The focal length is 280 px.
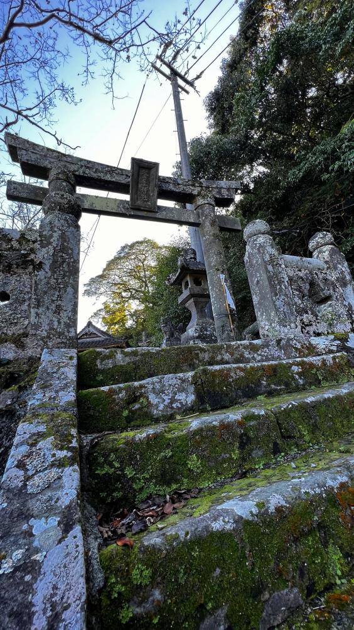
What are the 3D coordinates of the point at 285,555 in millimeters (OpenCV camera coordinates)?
(384, 847, 996)

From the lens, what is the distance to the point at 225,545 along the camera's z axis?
97 cm

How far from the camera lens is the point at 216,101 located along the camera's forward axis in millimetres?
12547

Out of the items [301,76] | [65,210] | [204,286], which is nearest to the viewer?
[65,210]

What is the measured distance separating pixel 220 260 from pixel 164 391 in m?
4.51

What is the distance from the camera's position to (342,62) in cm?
848

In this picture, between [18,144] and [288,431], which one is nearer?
[288,431]

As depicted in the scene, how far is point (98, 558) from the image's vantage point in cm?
91

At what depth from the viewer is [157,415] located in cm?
191

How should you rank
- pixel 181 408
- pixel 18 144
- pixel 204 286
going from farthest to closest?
pixel 204 286
pixel 18 144
pixel 181 408

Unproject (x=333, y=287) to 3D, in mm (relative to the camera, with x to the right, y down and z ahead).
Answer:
(1891, -326, 3412)

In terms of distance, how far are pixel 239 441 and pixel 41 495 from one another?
1000mm

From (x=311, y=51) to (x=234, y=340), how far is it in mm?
9082

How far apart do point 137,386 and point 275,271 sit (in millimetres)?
2017

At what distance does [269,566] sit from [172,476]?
58cm

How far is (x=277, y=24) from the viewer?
10992mm

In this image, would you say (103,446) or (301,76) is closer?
(103,446)

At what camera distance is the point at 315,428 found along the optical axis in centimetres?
179

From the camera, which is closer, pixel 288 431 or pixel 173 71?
pixel 288 431

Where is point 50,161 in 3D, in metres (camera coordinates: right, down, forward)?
(-2.07, -2.50, 4.62)

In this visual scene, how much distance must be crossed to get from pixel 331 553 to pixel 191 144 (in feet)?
46.6

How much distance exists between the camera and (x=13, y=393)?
6.62 feet

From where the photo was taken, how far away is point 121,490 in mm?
1355
